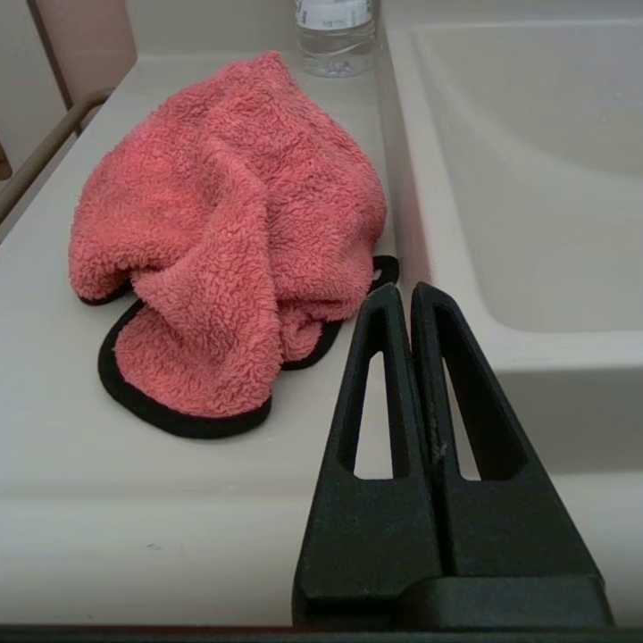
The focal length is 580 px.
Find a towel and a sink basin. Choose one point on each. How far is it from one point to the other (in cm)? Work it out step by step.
Towel: at (232, 206), depth: about 21.5 cm
Sink basin: at (605, 150), depth: about 46.5 cm
Offset in the image plane: about 26.7 cm
Depth offset = 46.5 - 21.5 = 25.0 cm
Total distance = sqrt(offset in the image plane^2 + depth offset^2) = sqrt(26.7^2 + 25.0^2) = 36.6 cm
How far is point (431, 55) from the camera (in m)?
0.431
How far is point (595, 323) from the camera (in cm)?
34.4
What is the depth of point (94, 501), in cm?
19.7
